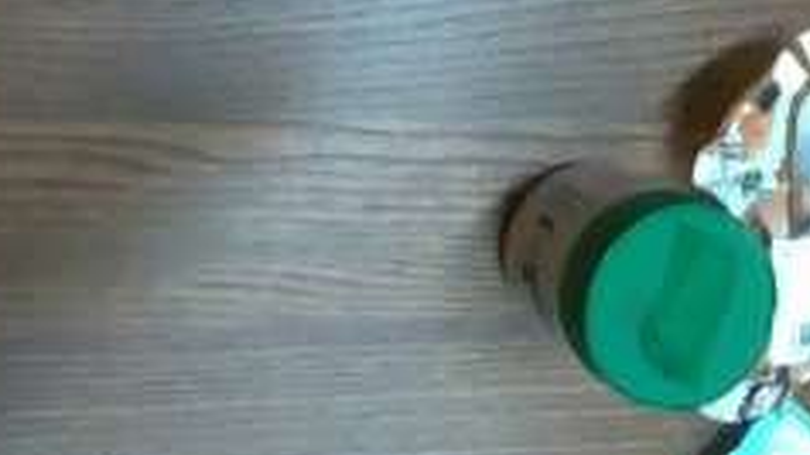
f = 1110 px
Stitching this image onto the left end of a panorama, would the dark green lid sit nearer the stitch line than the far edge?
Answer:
yes
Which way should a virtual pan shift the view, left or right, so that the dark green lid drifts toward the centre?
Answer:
right
